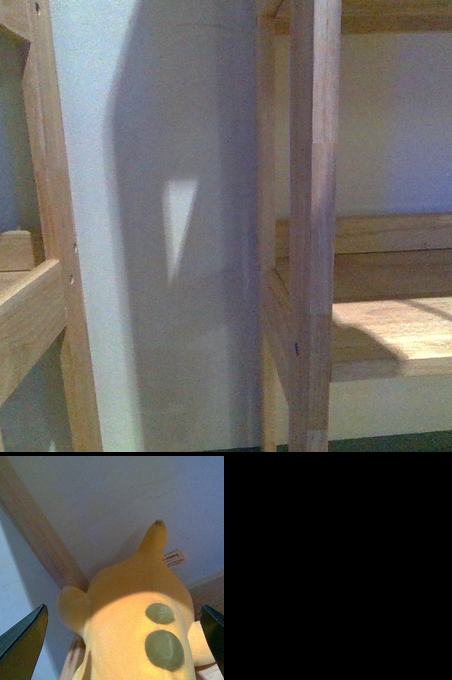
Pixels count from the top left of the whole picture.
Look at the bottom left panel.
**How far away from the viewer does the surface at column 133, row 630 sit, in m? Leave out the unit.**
0.117

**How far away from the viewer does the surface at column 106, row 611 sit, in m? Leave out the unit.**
0.144

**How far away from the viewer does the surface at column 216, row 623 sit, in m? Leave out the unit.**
0.090

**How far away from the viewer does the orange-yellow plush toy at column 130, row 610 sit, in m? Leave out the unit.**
0.132

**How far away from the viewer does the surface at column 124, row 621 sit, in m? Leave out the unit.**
0.126

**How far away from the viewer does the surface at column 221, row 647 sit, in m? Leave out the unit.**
0.087

